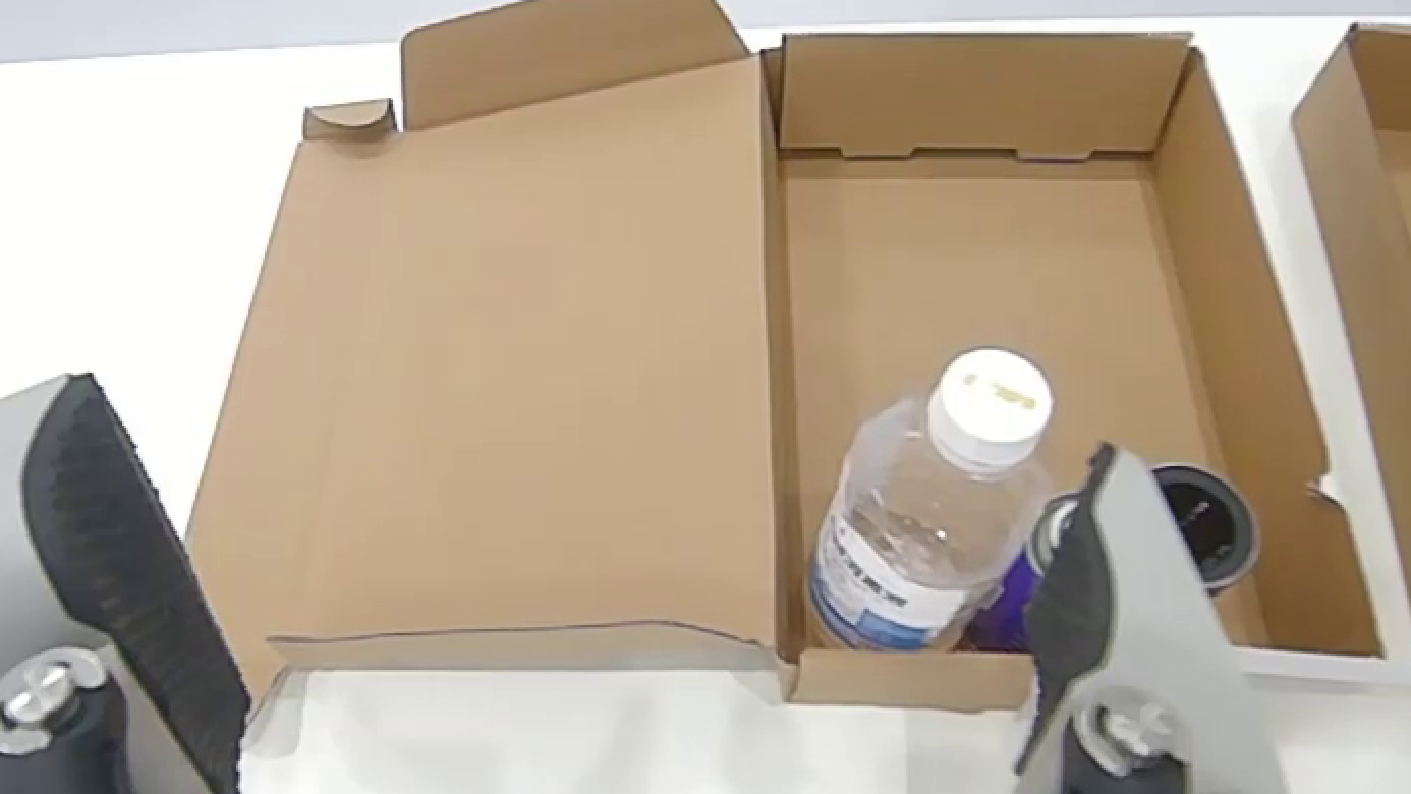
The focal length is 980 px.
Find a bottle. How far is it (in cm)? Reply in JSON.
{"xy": [939, 495], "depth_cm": 28.8}
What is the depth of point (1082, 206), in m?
0.512
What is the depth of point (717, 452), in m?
0.394
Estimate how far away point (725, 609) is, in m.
0.359
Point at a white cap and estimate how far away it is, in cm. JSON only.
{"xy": [994, 398], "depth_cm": 26.3}
